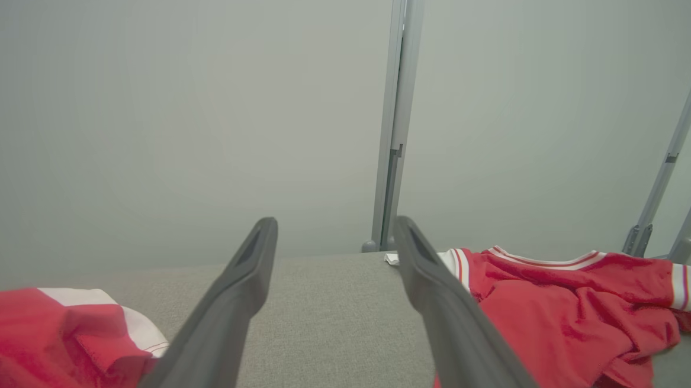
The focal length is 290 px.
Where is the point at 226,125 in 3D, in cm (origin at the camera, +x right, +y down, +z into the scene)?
(-24.3, -14.0, 59.4)

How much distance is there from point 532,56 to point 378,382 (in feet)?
2.675

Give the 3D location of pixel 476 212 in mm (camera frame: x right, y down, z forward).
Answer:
(375, 54, 836)

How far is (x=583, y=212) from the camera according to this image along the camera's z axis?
3.024 ft

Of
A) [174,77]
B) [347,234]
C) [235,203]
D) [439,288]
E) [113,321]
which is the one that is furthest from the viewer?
[347,234]

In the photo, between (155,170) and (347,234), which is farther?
(347,234)

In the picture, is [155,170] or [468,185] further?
[468,185]

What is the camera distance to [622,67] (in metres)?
0.782

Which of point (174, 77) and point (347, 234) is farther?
point (347, 234)

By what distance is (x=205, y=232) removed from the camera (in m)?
0.649

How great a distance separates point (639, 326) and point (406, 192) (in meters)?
0.528

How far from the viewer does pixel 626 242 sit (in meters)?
1.016

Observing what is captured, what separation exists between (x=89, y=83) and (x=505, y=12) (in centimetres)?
87.0

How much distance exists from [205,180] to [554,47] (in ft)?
2.914

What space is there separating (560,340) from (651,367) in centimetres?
9.7

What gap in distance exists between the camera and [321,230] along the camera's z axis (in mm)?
726

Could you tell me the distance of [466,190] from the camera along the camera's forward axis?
804 millimetres

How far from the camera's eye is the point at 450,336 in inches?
2.48

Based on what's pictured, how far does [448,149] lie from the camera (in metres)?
0.754

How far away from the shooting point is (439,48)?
0.666 metres

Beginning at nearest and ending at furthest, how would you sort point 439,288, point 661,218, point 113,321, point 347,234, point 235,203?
point 439,288
point 113,321
point 235,203
point 347,234
point 661,218

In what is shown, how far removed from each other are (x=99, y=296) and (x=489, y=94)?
2.695 ft

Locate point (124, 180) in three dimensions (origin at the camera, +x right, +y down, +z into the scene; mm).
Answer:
(-446, -27, 570)
